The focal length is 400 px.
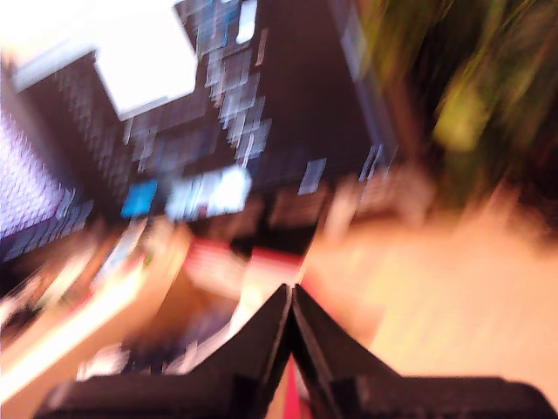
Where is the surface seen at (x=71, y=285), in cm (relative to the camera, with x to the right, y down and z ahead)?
(-40.3, 14.5, 75.8)

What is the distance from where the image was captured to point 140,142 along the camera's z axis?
60.2 centimetres

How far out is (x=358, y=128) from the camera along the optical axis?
46.5 centimetres

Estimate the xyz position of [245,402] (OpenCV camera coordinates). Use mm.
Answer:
(-6, 30, 62)

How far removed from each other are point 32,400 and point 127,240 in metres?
0.453

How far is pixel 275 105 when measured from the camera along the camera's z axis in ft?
1.607

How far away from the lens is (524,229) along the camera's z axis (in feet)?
1.484

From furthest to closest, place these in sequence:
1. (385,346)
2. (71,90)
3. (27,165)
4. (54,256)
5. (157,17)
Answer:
(54,256), (27,165), (71,90), (157,17), (385,346)

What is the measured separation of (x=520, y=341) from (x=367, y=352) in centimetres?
32.2

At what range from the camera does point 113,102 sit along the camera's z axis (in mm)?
584

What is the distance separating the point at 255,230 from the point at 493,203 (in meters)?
0.379

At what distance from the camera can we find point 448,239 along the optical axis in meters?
0.490

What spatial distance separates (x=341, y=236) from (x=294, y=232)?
0.090 m

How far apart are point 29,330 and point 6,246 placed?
203 millimetres

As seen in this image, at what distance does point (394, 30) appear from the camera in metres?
0.444

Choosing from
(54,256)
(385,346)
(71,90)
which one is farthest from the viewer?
(54,256)

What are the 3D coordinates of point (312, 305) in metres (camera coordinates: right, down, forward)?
(0.008, 0.027, 0.111)

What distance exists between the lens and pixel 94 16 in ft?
1.736

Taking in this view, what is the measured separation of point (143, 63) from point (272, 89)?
0.188 metres

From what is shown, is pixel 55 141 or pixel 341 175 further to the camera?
pixel 55 141

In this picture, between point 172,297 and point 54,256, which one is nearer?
point 172,297

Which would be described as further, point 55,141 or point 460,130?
point 55,141

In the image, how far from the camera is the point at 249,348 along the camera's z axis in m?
0.088
